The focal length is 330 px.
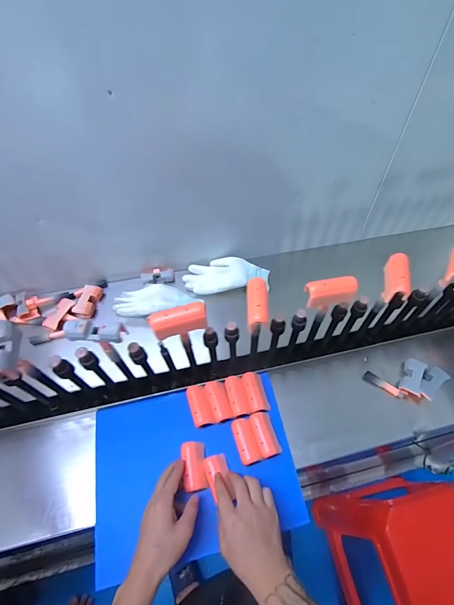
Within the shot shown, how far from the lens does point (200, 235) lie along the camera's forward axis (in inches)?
32.68

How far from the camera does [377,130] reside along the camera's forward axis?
2.075 feet

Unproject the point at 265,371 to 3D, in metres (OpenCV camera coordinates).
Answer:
(0.085, 0.148, 0.693)

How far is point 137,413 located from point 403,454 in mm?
1257

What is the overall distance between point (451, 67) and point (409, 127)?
0.11m

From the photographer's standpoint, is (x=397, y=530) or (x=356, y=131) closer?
(x=356, y=131)

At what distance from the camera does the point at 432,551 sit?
732mm

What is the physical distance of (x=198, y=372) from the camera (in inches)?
26.01

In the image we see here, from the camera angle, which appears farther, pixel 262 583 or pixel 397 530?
pixel 397 530

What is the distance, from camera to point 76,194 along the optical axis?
0.70 meters

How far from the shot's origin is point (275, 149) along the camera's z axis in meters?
0.70

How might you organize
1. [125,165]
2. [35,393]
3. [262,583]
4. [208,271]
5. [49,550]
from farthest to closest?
[49,550] > [208,271] > [125,165] > [35,393] > [262,583]

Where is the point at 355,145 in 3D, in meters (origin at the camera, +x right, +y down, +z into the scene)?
(0.269, -0.326, 0.659)

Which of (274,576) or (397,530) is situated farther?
(397,530)

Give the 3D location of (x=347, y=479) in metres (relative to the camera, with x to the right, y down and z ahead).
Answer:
(0.511, 0.742, 1.321)

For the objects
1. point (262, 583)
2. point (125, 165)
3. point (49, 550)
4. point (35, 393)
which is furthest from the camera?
point (49, 550)

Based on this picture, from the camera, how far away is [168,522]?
0.47 metres

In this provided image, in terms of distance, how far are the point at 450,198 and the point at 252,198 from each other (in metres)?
0.54

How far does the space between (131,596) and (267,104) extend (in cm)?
82.1

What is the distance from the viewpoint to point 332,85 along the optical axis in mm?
607

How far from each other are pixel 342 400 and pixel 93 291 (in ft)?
2.10

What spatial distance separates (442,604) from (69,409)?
91.4 cm

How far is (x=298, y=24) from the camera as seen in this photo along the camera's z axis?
1.865 feet
